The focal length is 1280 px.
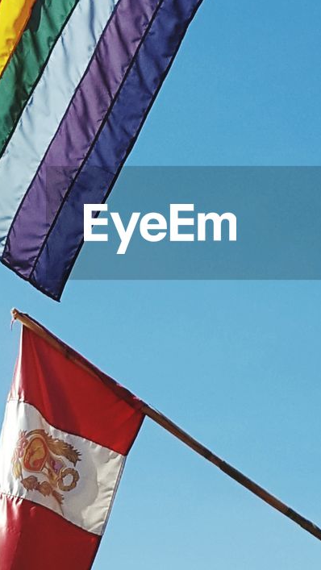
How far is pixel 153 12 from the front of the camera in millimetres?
12271

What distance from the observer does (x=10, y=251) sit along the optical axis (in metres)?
13.4

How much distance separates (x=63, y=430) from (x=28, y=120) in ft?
13.4

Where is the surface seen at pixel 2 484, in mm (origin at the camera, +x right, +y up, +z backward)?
(-1874, -2364, -15339)

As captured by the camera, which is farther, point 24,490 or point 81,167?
point 24,490

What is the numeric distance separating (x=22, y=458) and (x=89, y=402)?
3.36ft

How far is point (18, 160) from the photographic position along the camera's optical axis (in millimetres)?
13276

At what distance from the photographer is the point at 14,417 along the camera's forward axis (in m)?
15.5

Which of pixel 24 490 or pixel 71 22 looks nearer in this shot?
pixel 71 22

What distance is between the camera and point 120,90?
12487mm

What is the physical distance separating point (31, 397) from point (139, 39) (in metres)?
5.01

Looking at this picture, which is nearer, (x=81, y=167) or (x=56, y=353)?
(x=81, y=167)

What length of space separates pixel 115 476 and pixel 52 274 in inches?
131

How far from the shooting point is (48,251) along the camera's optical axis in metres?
13.1

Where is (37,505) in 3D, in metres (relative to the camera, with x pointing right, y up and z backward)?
(-1.43, -2.56, -15.04)

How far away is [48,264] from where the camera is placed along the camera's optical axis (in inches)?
515

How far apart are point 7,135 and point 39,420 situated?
12.4 ft

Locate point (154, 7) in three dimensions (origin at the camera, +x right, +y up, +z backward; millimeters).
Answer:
(-57, 2674, -12269)

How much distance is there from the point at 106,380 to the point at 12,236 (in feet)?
8.83

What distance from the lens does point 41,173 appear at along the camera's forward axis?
42.9 ft

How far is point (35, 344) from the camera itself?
1556cm
